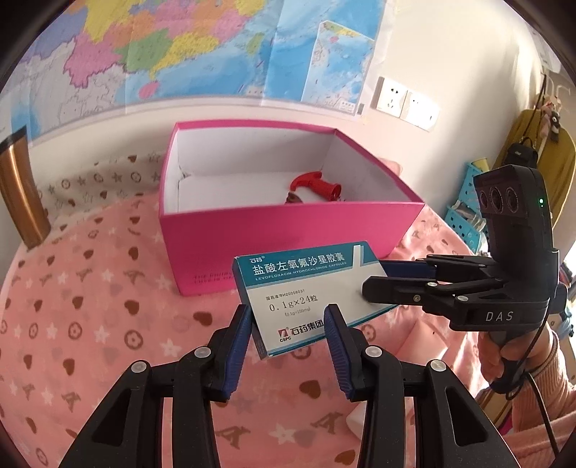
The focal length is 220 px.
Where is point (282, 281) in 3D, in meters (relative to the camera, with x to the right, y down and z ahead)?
(-0.004, 0.017, 0.136)

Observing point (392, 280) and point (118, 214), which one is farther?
point (118, 214)

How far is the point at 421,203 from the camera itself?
9.39 inches

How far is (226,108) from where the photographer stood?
0.313 m

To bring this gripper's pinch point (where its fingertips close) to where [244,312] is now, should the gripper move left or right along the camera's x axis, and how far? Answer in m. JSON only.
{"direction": "left", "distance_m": 0.023}

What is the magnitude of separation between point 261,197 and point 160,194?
206 mm

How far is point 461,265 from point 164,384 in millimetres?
221

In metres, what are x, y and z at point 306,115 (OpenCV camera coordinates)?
(0.033, -0.269, 0.372)

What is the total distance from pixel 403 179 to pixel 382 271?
0.556 metres

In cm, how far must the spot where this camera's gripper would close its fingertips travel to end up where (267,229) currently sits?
7.4

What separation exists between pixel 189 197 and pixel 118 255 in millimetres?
140

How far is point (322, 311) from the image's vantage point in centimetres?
13.3

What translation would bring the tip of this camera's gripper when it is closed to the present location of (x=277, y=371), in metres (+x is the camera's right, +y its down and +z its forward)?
(-0.010, 0.069, 0.045)

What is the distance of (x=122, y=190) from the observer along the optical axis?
299 millimetres

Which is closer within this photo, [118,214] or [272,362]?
[272,362]

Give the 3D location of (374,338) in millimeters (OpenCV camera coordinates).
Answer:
(93, 92, 215)

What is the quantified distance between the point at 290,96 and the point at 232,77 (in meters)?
0.114

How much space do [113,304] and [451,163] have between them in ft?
3.177

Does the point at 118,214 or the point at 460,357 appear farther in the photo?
the point at 118,214

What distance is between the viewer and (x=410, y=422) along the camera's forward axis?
14.2 cm

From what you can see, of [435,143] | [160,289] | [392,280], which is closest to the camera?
[392,280]

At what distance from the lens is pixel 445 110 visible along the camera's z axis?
0.431 meters

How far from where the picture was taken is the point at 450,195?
733 mm

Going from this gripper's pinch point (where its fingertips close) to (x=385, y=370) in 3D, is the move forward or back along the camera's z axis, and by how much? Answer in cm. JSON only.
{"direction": "back", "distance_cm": 6.5}

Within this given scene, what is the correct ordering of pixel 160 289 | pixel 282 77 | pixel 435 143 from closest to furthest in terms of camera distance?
1. pixel 160 289
2. pixel 282 77
3. pixel 435 143

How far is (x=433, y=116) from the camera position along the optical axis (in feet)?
1.436

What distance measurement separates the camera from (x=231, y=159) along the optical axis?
1.161ft
